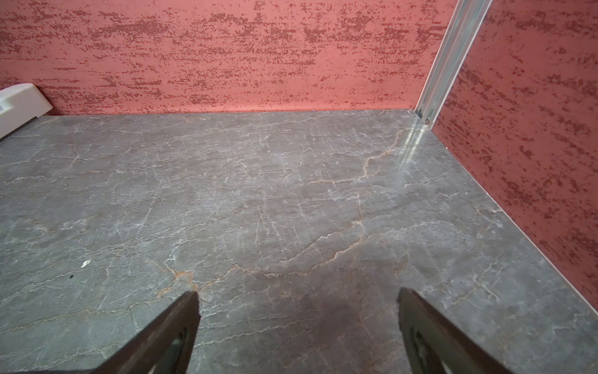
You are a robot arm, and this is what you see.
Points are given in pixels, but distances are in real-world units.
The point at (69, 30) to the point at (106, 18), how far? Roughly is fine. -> 7cm
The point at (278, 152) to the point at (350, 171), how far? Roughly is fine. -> 11cm
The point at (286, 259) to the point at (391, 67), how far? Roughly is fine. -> 39cm
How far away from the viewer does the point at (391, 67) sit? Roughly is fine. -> 40cm
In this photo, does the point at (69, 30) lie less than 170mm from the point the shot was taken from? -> no
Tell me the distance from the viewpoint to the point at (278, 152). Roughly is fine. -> 32cm
